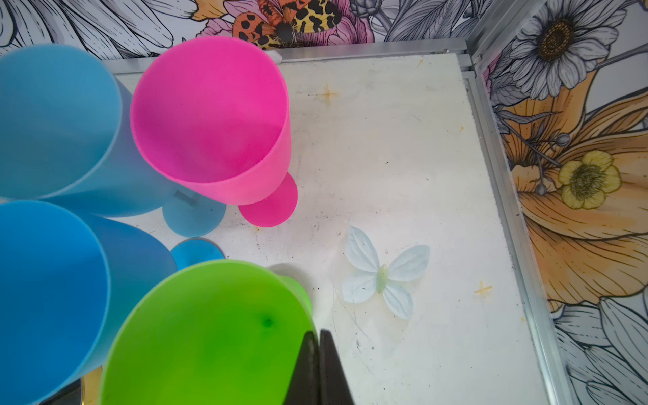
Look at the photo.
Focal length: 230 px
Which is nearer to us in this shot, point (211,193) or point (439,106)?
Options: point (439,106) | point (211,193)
point (211,193)
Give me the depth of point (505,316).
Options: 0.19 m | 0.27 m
0.27 m
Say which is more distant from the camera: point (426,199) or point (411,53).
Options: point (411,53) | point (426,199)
point (411,53)
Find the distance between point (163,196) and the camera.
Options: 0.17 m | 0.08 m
0.17 m
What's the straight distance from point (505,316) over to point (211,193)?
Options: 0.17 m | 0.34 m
0.34 m
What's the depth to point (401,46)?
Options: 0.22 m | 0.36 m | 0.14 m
0.36 m
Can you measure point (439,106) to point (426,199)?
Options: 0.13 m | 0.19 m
0.13 m
